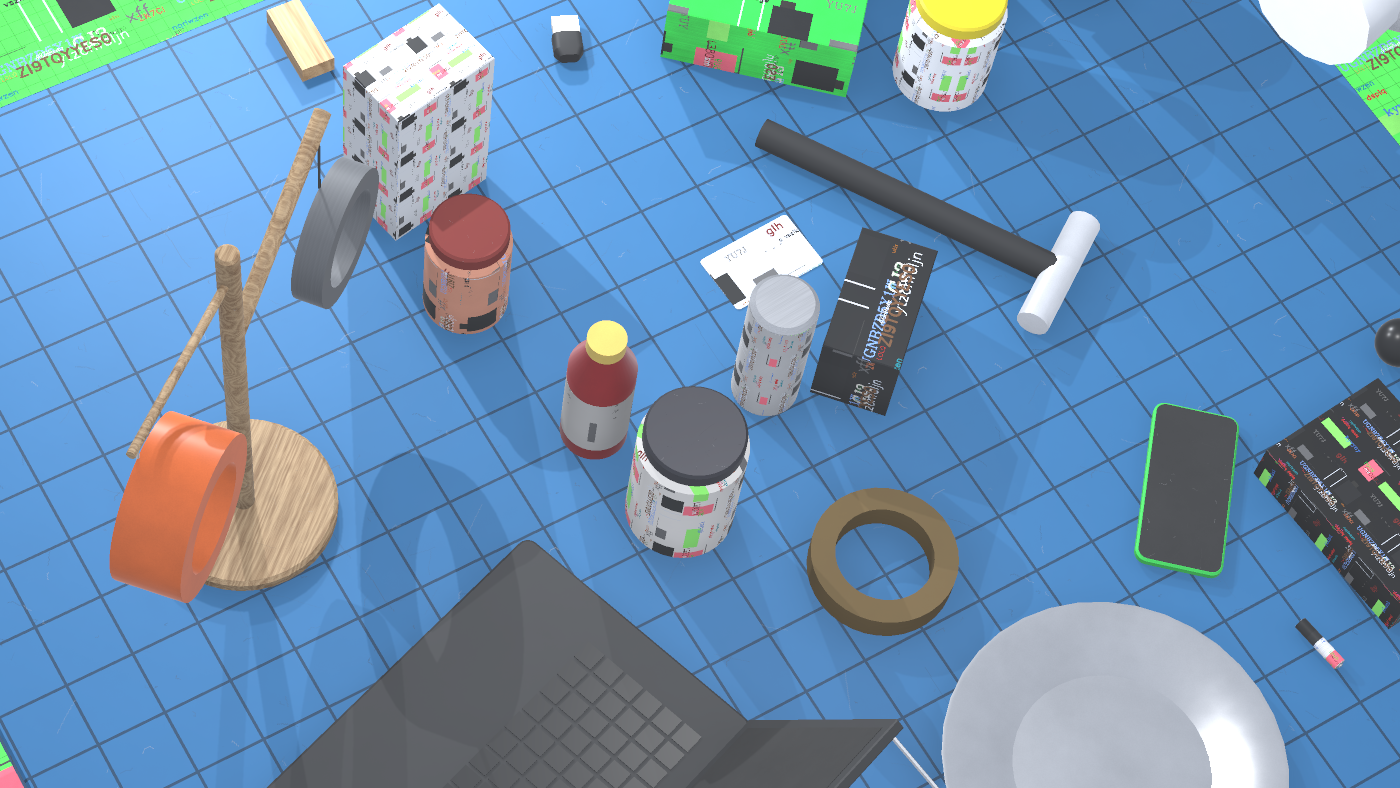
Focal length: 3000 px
**Find the real distance, not the image one, between the plug at 566,38 and the spot at 116,751. No need to be exact. Don't use digits.**
two feet

**Tell me the distance from the camera to the box at 419,117. No need to be exact. Don't use digits.**
seven feet

**Checking: how far is the plug at 566,38 from my camera right now? No need to be exact. Don't use digits.**
eight feet

**The jar at 687,472 is how far from the camera? No need to be exact. Don't use digits.**
seven feet

**Can you tell how far the spot at 116,751 is from the camera? No need to be exact. Don't use digits.**
seven feet

**Range to the spot at 745,752? No need to be exact. Don't use digits.**
seven feet

**I'd like the distance from the camera to the spot at 513,658. No need to be exact. Don't use digits.**
seven feet

